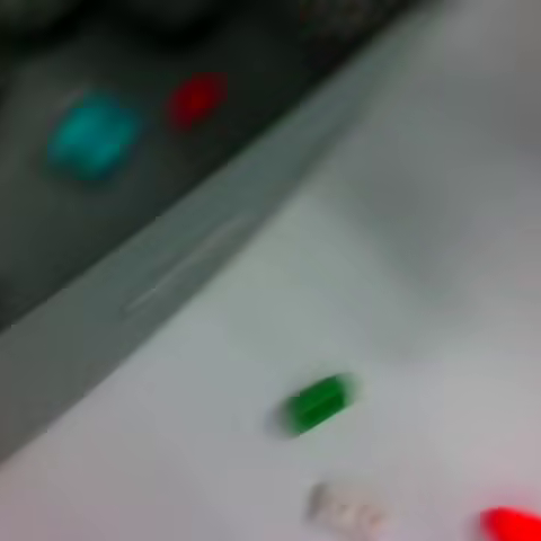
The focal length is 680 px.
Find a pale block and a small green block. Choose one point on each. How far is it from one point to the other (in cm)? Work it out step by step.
Pale block: pixel (347, 508), depth ≈ 31.3 cm
Small green block: pixel (320, 402), depth ≈ 31.9 cm
Gap in the image plane ≈ 4.8 cm
Depth gap = 31.9 − 31.3 = 0.6 cm
Total distance = √(gap in the image plane² + depth gap²) = √(4.8² + 0.6²) = 4.8 cm
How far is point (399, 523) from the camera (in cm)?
31.5
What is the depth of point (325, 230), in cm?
36.0
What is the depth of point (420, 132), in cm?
39.4
